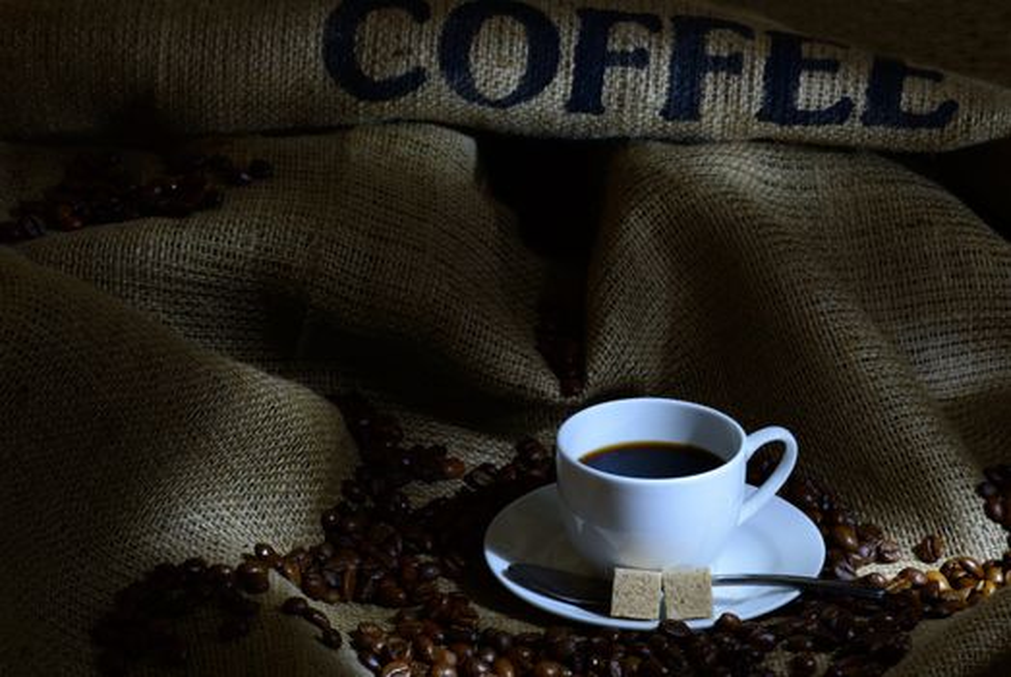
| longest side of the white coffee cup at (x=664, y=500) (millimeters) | 98 |
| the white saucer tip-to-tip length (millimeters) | 144 |
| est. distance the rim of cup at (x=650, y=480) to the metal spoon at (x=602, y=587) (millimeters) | 59 |
